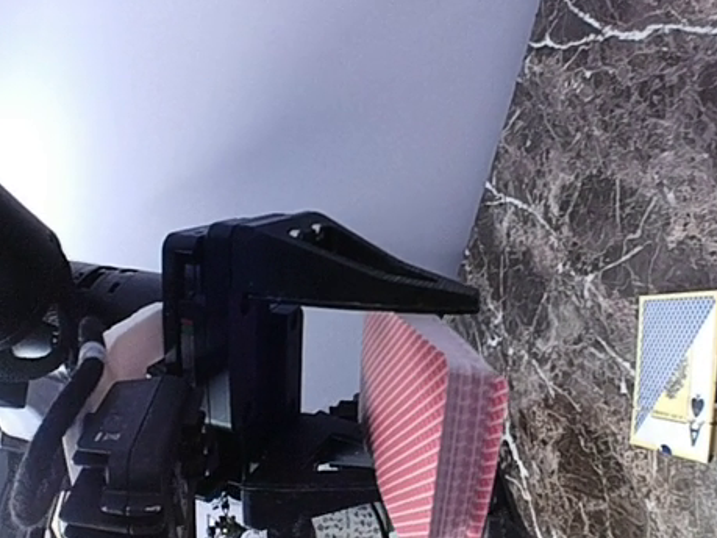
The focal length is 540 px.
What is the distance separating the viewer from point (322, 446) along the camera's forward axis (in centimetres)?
20.9

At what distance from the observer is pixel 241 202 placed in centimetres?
59.2

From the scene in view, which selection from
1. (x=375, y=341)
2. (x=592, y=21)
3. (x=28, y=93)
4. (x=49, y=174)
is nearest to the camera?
(x=375, y=341)

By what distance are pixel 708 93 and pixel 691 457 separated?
212 millimetres

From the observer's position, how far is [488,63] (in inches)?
21.51

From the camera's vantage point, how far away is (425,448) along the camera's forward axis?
5.24 inches

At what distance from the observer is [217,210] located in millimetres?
593

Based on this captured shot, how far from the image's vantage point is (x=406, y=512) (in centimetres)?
14.4

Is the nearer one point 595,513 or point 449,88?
point 595,513

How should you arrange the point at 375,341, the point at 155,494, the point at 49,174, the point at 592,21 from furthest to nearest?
the point at 49,174
the point at 592,21
the point at 375,341
the point at 155,494

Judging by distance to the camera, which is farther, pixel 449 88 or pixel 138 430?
pixel 449 88

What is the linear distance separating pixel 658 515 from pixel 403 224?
43.7 cm

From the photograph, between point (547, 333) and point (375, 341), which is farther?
point (547, 333)

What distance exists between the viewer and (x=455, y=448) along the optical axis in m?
0.12

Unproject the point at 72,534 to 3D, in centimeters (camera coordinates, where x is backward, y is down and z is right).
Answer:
(-9.2, 5.4, -6.1)

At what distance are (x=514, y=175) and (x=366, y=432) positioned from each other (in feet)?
1.23

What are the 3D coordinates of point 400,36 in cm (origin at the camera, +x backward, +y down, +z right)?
(-52.3, -24.2, 4.1)

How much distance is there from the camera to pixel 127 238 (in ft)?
1.95

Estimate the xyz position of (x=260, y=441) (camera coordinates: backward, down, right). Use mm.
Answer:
(-202, 68, -39)

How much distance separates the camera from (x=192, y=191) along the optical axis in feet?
1.90

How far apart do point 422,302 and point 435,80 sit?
1.458 ft

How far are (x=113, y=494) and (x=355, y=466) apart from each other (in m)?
0.12

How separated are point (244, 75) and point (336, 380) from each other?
393mm
